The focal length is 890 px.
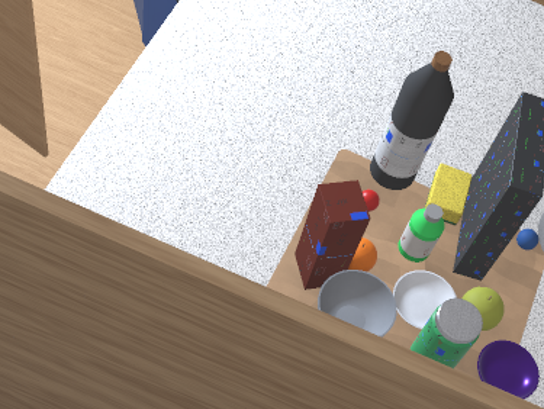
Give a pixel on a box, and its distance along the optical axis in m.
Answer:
(505, 186), 1.366 m

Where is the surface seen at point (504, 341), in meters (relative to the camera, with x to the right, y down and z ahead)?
(0.392, 0.231, 1.470)

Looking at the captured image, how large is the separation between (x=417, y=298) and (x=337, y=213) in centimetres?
28.2

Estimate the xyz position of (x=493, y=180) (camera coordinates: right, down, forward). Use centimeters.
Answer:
(36.9, -4.0, 146.2)

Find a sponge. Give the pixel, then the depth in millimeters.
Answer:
[450,192], 1617 millimeters

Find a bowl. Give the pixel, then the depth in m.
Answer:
[359,300], 1.498 m

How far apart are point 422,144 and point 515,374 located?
42.6cm

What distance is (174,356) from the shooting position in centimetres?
97.7

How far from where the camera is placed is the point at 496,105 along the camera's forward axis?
1.81m

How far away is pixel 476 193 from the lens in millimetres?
1572

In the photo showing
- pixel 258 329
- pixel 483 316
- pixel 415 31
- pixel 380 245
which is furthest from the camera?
pixel 415 31

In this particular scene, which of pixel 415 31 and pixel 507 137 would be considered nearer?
pixel 507 137

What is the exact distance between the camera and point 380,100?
1768 mm

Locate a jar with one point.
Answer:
(450,332)

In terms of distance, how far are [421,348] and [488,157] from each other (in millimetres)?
386

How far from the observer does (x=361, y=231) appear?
4.496ft

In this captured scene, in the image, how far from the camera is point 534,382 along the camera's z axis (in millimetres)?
1442

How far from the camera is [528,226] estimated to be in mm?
1652

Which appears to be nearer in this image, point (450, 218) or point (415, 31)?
point (450, 218)

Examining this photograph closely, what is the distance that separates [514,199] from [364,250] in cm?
27.1

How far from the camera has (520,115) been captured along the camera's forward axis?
1.42m
